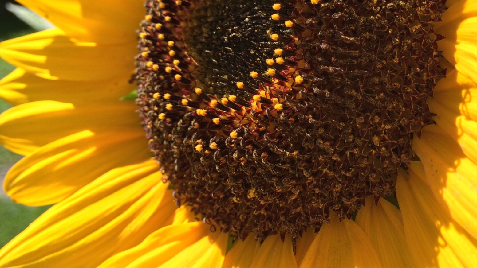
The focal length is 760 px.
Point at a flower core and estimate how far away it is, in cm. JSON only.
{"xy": [289, 54], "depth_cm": 23.8}
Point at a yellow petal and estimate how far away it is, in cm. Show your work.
Pixel: (72, 165)
Edges: (4, 189), (144, 136)
Size in the image = sqrt((144 - 4)**2 + (189 - 136)**2) = 150 px
Physical size ~ 5.6 cm
Depth = focal length * physical size / size in the image = 760 * 5.6 / 150 = 28.4 cm
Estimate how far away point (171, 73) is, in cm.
26.4
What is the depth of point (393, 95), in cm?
23.0
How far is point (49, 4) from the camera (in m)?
0.29
